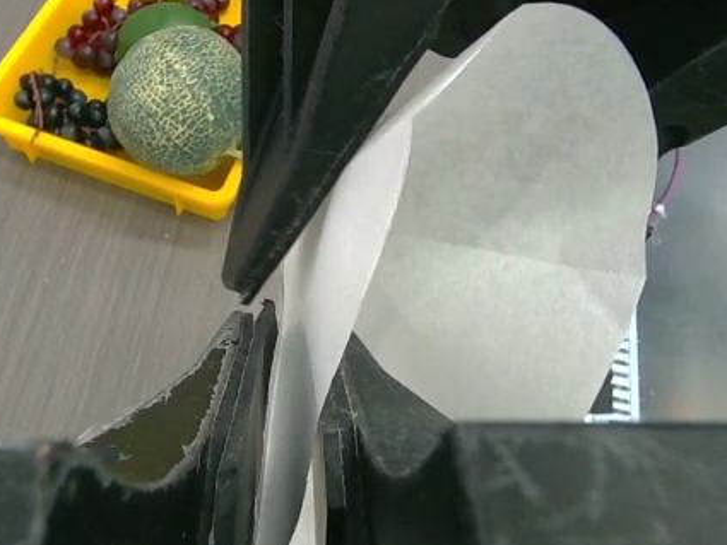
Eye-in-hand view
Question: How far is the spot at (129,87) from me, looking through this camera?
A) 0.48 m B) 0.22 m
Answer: A

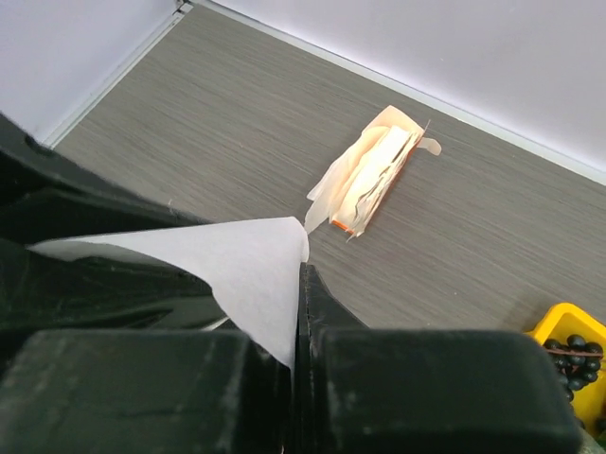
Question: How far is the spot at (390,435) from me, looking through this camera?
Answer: 0.03 m

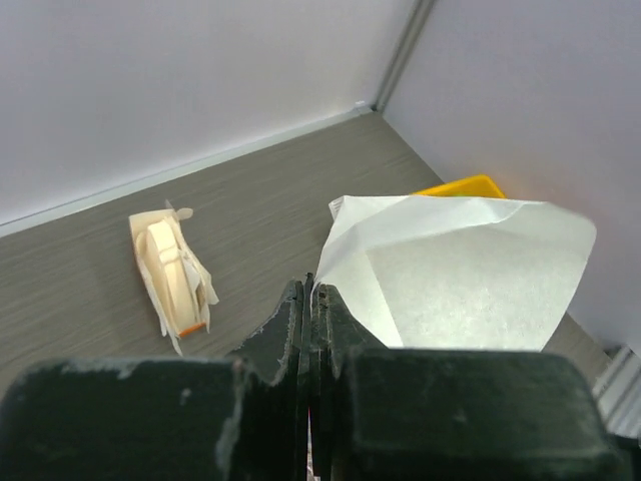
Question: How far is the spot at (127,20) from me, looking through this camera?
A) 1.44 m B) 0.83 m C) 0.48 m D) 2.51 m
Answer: C

